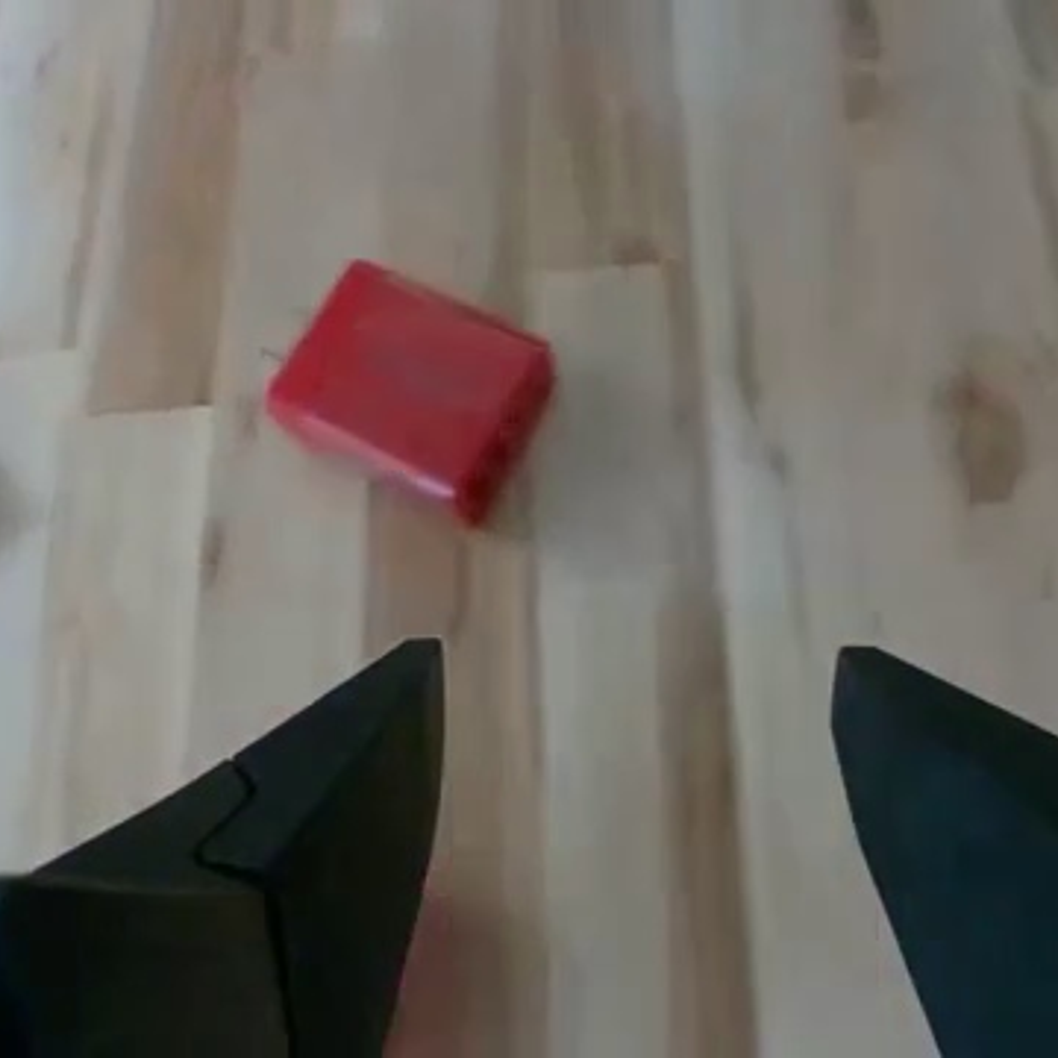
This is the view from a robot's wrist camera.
In this image, the depth of the red block is roughly 222 mm.
From the image, the width of the red block is estimated at 60 mm.
